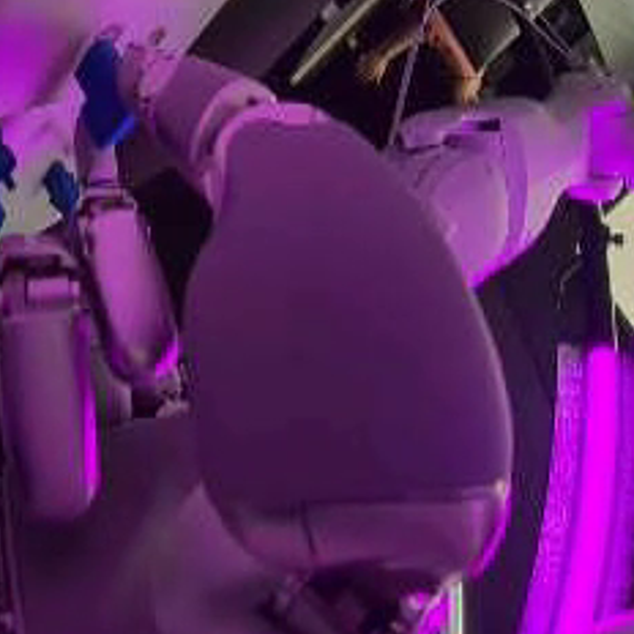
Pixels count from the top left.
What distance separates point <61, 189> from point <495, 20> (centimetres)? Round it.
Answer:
148 cm
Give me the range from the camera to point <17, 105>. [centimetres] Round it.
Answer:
9 cm
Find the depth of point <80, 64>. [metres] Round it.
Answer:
0.10 m
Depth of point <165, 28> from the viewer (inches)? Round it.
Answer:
5 in
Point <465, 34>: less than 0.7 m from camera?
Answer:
no
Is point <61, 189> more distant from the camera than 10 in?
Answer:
no
